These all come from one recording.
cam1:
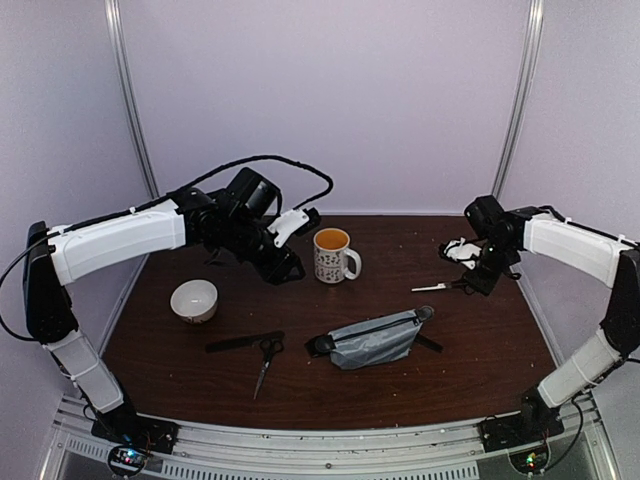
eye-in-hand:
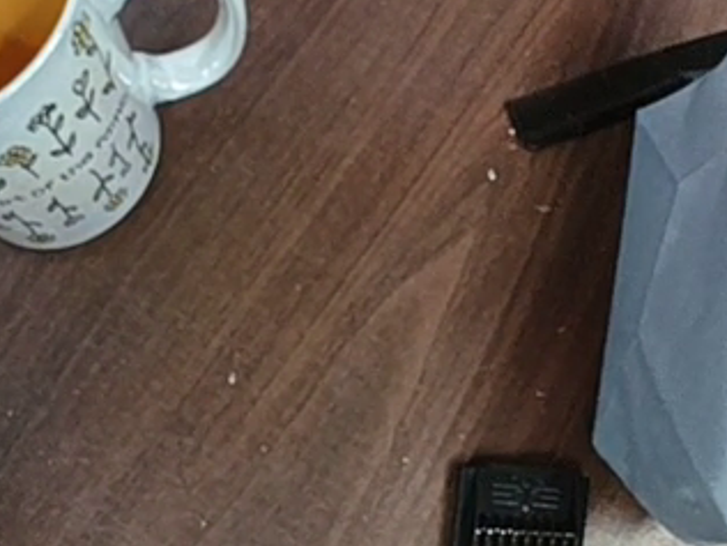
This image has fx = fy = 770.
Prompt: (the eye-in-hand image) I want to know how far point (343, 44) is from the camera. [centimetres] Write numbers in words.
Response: Thirty-two centimetres

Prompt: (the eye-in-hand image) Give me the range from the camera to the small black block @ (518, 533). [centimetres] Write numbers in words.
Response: Twenty-seven centimetres

